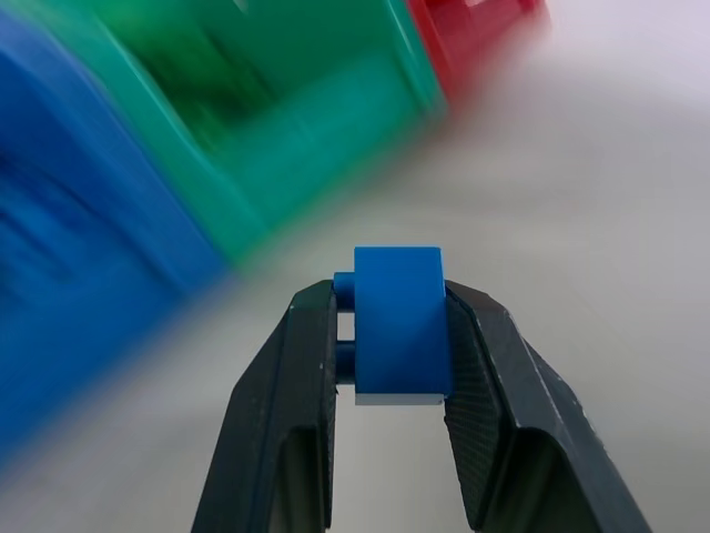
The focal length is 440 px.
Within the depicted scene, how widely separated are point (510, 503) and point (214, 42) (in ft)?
0.803

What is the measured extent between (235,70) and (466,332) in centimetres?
21.1

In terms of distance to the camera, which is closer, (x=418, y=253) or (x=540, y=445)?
(x=540, y=445)

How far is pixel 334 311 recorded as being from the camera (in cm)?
8.3

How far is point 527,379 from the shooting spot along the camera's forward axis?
6.4 centimetres

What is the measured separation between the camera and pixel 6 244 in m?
0.151

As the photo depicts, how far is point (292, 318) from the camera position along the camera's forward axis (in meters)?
0.074

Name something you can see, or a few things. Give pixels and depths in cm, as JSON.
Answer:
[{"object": "blue block", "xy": [399, 321], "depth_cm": 8.2}]

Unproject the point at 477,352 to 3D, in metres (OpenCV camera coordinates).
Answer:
(0.019, 0.013, 0.068)

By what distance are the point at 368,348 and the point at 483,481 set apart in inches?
1.13

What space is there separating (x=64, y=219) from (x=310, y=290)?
10.8 centimetres

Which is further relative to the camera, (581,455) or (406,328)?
(406,328)

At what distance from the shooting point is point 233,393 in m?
0.063

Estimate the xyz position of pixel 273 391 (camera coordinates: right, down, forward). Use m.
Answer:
(-0.012, 0.018, 0.064)

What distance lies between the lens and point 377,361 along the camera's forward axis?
80mm

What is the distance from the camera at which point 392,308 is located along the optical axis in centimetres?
8.3

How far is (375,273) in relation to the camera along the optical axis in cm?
8.7

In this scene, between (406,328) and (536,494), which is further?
(406,328)
